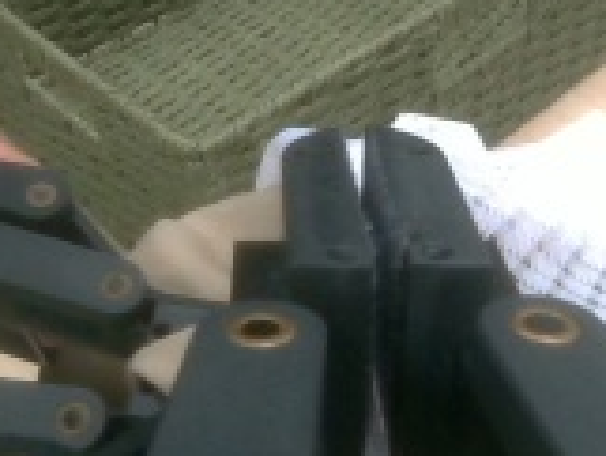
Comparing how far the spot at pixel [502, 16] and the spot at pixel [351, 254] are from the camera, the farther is the spot at pixel [502, 16].
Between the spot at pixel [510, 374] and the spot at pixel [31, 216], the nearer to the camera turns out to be the spot at pixel [510, 374].
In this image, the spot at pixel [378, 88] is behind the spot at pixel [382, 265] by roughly 28.6 cm.
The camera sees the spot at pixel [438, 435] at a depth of 8.3 cm.
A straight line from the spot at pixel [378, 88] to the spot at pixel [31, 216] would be 25.4 cm long.
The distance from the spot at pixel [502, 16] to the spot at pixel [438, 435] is 36.5 cm.
